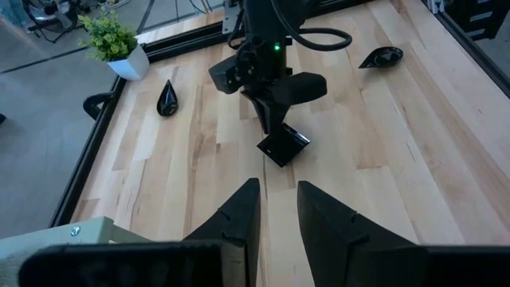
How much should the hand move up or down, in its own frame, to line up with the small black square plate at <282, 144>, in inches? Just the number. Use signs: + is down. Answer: 3.3
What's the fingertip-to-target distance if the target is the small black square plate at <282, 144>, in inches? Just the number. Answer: 12.0
